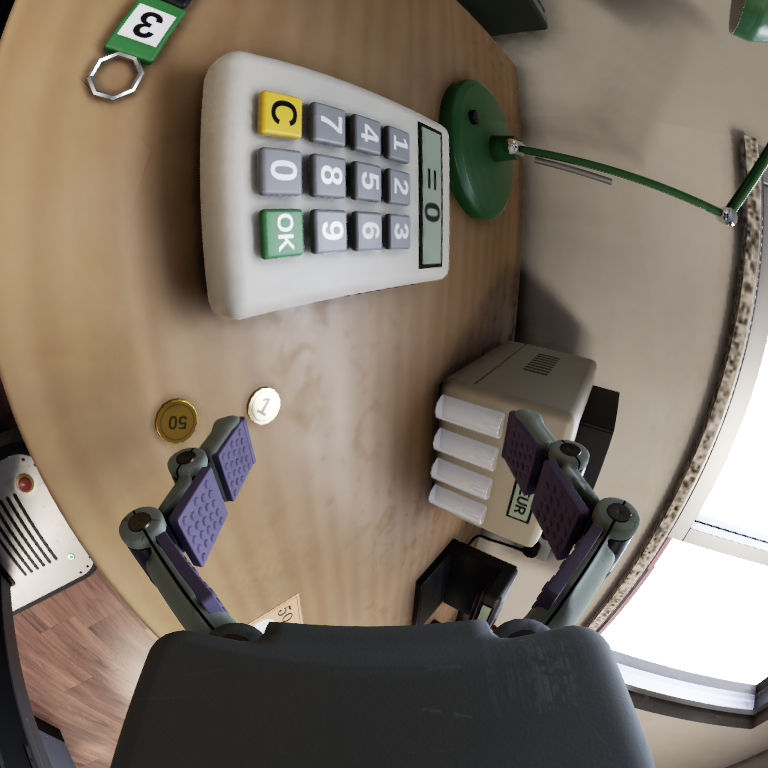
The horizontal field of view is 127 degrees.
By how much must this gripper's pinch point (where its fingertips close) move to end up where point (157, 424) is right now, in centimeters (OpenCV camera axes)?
(-10.9, -0.2, 0.6)

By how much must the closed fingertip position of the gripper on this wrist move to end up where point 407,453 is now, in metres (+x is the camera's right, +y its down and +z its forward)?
(0.027, 0.050, 0.213)

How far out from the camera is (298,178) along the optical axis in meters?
0.13

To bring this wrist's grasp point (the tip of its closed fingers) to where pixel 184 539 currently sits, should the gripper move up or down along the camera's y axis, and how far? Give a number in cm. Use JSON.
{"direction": "down", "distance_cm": 2.3}

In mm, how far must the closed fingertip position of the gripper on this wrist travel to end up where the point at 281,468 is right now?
111

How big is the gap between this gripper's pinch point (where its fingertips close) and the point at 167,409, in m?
0.10

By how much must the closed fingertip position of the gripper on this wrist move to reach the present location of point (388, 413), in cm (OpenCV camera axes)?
(0.7, 0.5, 16.7)

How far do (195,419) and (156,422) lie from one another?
0.87 inches

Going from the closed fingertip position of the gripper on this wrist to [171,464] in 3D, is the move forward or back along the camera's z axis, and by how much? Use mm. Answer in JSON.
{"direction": "back", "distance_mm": 39}

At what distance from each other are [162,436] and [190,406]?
0.02 meters

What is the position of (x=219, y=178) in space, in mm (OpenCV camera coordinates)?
(-67, -83, 112)

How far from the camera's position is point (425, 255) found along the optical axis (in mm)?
227

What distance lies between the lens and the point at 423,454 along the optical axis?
0.38m

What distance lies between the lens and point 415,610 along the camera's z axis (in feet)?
1.70

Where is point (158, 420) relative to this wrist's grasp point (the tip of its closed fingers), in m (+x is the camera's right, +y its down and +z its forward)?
(-0.108, -0.004, 0.006)

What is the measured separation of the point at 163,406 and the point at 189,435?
22mm

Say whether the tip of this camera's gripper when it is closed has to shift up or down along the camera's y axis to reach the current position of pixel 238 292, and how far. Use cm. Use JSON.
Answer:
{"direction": "up", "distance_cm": 6.0}

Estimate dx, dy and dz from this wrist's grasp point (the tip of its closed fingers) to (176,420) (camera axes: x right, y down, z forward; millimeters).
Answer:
(-102, -3, 14)

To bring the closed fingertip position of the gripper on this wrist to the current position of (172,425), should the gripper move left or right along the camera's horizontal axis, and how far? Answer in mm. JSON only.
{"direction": "left", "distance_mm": 104}

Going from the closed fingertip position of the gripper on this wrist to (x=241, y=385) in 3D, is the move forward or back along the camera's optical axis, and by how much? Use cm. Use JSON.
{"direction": "forward", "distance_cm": 4.4}
